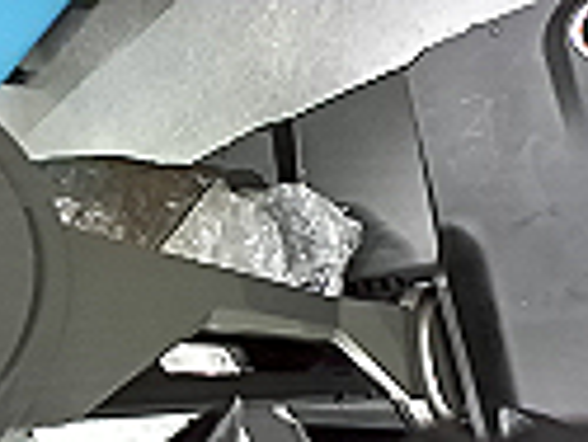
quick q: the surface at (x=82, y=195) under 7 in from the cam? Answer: No.
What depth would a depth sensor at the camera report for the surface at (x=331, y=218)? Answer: The surface at (x=331, y=218) sits about 18.2 in away.
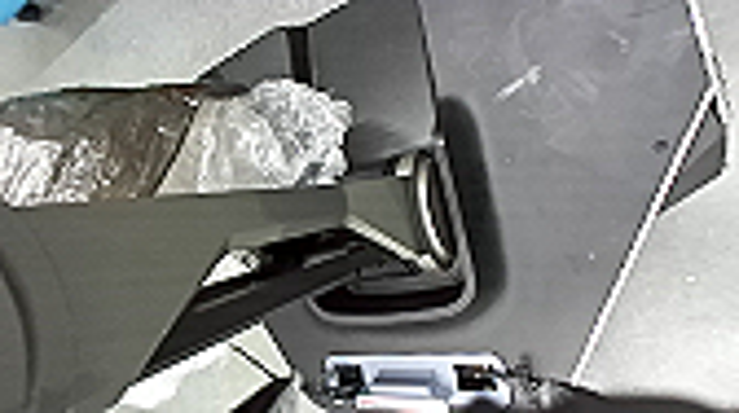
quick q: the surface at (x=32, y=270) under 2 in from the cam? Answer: No.
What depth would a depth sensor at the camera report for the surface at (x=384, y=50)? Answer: The surface at (x=384, y=50) sits about 20.8 in away.
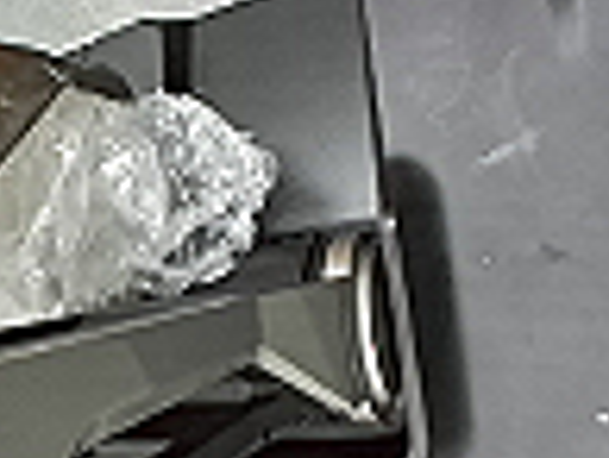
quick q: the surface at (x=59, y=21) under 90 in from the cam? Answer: Yes.
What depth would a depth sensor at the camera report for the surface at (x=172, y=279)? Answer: The surface at (x=172, y=279) sits about 13.8 in away.
